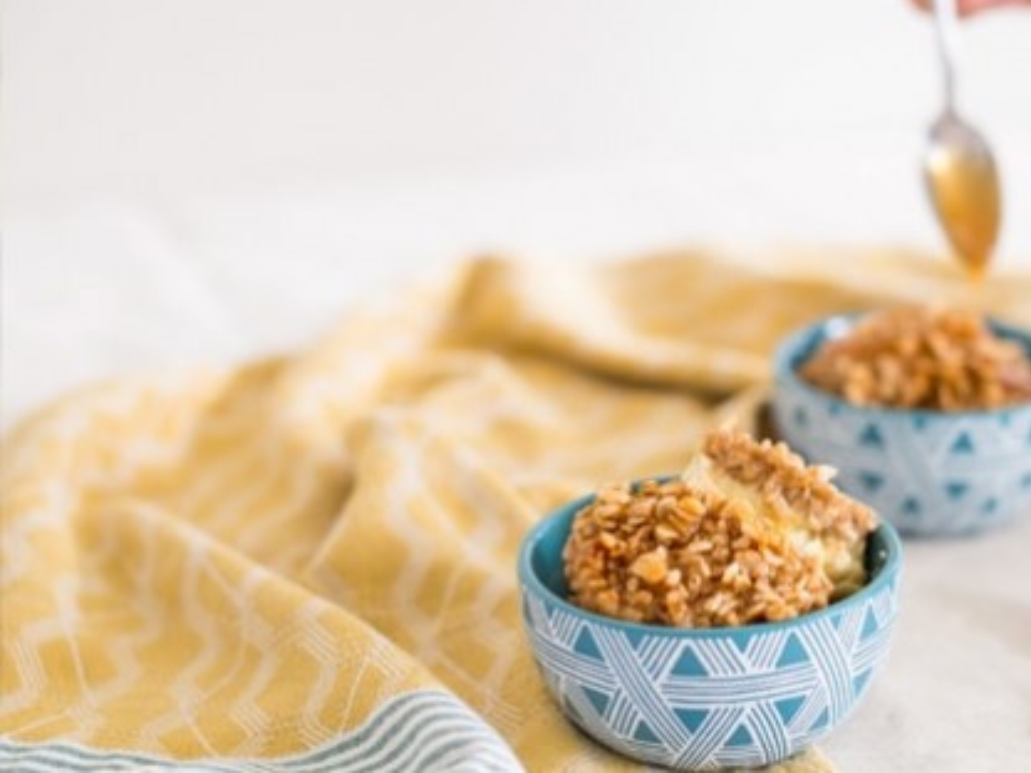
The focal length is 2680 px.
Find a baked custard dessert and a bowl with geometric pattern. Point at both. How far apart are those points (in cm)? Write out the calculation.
Baked custard dessert: at (719, 541), depth ≈ 79.4 cm
Bowl with geometric pattern: at (933, 442), depth ≈ 93.7 cm
Offset across the image ≈ 7.8 cm
Depth offset = 93.7 - 79.4 = 14.3 cm
Straight-line distance = √(offset across the image² + depth offset²) = √(7.8² + 14.3²) = 16.3 cm
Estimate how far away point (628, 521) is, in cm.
80.5
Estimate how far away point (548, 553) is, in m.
0.831
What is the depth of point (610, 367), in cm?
109.2
